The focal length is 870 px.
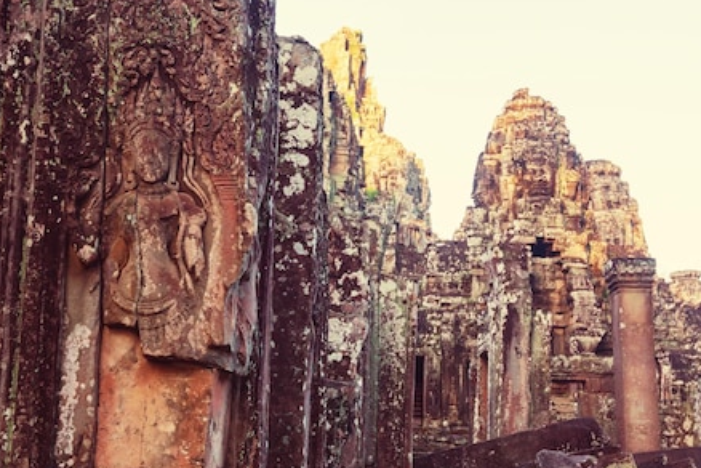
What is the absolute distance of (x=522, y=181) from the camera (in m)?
27.4

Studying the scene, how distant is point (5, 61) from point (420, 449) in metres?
16.7

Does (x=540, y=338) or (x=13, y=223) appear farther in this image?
(x=540, y=338)

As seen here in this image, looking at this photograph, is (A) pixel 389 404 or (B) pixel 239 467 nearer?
(B) pixel 239 467

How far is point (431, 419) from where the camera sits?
23918mm

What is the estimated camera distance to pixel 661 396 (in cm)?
2200

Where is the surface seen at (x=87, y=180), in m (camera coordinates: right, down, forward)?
(-1.16, -0.24, 3.92)

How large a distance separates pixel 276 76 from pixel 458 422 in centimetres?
2058

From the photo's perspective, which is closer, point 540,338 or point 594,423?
point 594,423

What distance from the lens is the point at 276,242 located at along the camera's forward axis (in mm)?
5637

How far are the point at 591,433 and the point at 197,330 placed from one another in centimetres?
900

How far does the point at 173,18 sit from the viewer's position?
4.00 m

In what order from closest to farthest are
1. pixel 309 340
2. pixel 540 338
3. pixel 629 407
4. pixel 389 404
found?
1. pixel 309 340
2. pixel 389 404
3. pixel 629 407
4. pixel 540 338

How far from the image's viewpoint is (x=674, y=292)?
2972 centimetres

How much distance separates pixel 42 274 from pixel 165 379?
72 cm

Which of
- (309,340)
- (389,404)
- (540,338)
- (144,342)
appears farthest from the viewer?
(540,338)

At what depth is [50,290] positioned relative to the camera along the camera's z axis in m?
3.84

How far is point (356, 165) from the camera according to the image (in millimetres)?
12716

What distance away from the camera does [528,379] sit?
1824cm

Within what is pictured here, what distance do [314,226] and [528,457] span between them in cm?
642

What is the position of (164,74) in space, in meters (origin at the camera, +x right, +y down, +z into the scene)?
(-0.83, -0.71, 3.98)

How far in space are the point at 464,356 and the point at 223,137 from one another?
69.8 feet

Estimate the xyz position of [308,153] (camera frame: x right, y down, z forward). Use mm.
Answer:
(-281, -539, 5864)
